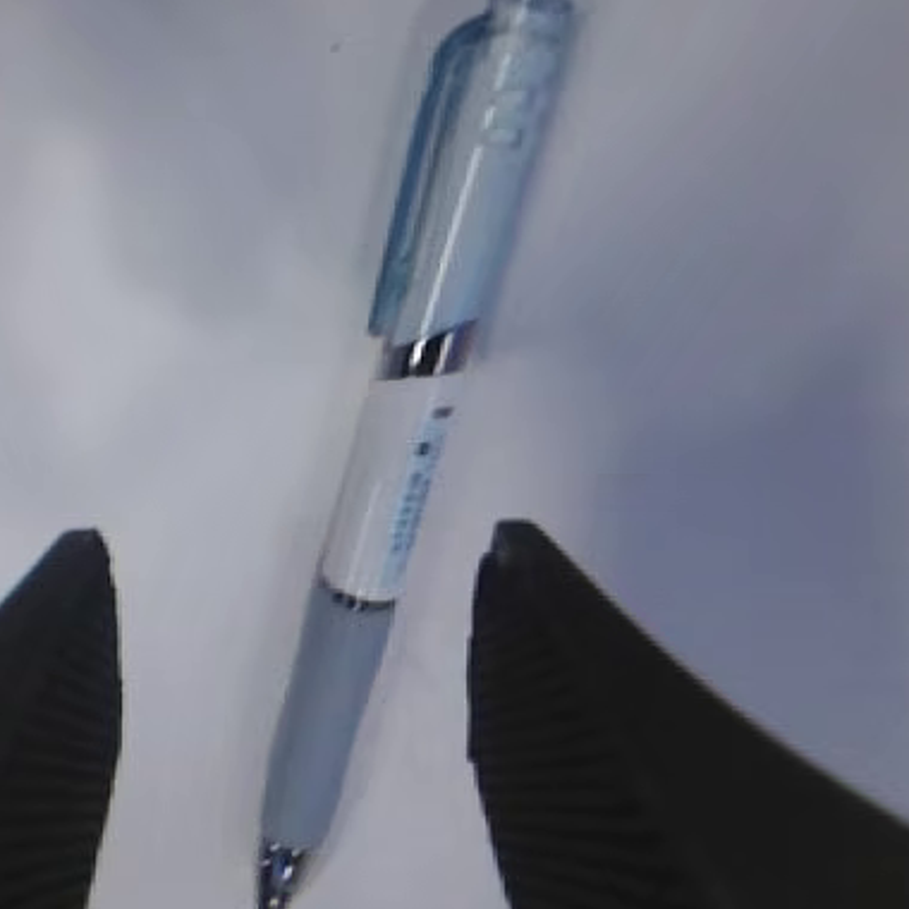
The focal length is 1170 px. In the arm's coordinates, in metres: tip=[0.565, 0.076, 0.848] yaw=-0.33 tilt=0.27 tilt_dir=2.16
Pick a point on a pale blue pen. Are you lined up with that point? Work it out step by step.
Pale blue pen: pixel (417, 431)
Where the gripper would land: (349, 405)
Gap right in the image ≈ 0.010 m
Gap up in the image ≈ -0.002 m
Image right, in the arm's axes = (cos(yaw), sin(yaw)) = (cos(-0.33), sin(-0.33)) = (0.946, -0.324)
Image up, in the arm's axes = (-sin(yaw), cos(yaw)) = (0.324, 0.946)
Move = gap right × image right + gap up × image up = 0.010 × (0.946, -0.324) + (-0.002) × (0.324, 0.946) = (0.009, -0.005) m
Target = tip + move = (0.565, 0.076) + (0.009, -0.005) = (0.574, 0.071) m
Length of the move = √(0.009² + (-0.005)²) = 0.010 m
Lined up (within 0.02 m)? 0.010 < 0.02, so yes
